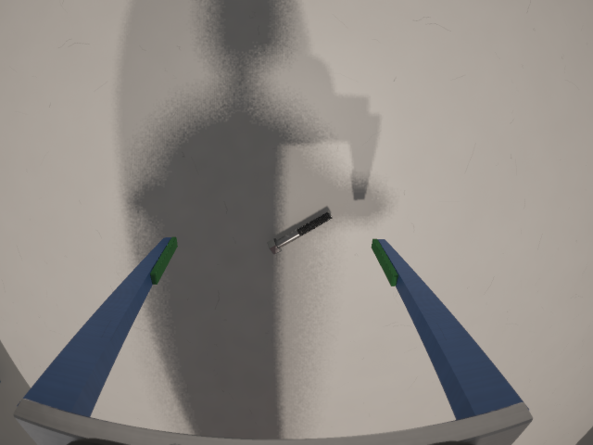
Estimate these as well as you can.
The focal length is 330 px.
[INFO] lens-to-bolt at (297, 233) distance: 7.0 inches.
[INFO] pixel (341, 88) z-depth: 6.0 inches.
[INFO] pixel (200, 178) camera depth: 6.6 inches.
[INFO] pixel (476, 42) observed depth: 5.6 inches.
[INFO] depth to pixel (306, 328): 8.5 inches.
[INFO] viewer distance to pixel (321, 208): 7.1 inches.
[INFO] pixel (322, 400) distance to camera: 9.9 inches.
